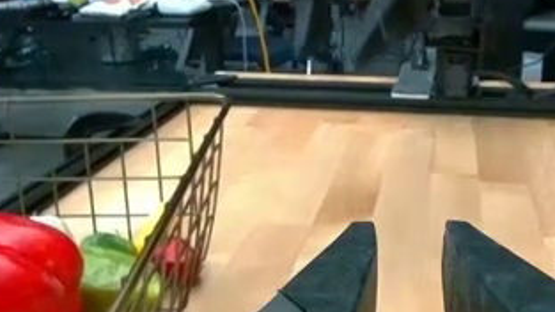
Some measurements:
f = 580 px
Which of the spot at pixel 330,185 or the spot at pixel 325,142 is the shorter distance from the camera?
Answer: The spot at pixel 330,185
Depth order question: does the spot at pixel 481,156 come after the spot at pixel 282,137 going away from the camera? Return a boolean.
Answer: False
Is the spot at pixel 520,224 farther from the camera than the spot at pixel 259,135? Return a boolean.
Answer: False
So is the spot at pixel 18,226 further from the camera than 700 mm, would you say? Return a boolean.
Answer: False
